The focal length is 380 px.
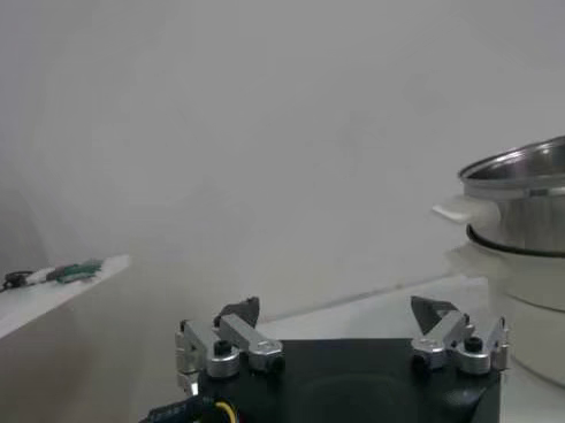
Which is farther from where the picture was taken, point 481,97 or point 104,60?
point 104,60

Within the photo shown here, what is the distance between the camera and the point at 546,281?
0.324 m

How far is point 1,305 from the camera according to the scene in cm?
50.7

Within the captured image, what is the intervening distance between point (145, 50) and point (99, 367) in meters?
0.630

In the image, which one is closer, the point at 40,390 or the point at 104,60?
the point at 104,60

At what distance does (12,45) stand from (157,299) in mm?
524

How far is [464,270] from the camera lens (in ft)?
1.293

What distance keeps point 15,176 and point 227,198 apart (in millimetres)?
403

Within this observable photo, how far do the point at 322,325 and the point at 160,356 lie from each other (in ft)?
1.184

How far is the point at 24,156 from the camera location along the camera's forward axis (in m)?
0.746

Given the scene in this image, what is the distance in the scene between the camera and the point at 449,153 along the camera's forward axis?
65.9cm

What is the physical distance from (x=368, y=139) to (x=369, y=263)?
9.15 inches

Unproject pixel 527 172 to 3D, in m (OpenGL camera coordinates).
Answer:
(0.334, 0.053, -0.484)

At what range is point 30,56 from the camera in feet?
2.335

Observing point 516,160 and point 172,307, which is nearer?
point 516,160

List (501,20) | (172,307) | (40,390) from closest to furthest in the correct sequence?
(501,20) < (172,307) < (40,390)

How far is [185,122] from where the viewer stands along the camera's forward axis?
70.2 cm

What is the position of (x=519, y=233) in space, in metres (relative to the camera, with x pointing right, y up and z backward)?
(0.223, -0.021, -0.335)

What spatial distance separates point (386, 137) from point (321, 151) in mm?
118

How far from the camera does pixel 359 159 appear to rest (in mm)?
678

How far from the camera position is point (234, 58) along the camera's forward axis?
26.48 inches

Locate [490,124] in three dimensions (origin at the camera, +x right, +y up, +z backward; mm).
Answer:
(372, 155, -642)

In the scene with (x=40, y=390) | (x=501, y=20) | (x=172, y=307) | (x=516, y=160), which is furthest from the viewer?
(x=40, y=390)
